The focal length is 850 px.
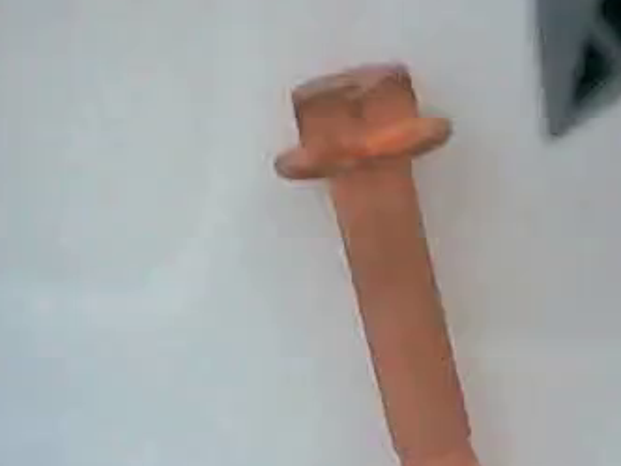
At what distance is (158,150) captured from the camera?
22.2 centimetres

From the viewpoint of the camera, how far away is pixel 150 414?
20.7cm

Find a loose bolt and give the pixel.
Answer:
[399,335]

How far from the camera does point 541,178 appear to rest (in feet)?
0.770

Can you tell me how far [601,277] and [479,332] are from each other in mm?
35

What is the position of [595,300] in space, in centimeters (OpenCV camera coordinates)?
(7.3, 1.8, 22.8)

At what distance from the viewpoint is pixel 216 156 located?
0.225 metres

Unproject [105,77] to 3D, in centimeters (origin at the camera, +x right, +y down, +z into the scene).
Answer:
(-5.4, -4.1, 22.4)

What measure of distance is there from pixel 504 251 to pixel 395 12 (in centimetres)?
7.2

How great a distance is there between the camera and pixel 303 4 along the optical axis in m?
0.237

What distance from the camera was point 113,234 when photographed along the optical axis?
21.7 cm

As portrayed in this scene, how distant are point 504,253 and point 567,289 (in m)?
0.018

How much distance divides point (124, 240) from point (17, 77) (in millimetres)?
51

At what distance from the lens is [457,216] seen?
0.753 ft

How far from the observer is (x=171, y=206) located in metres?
0.220
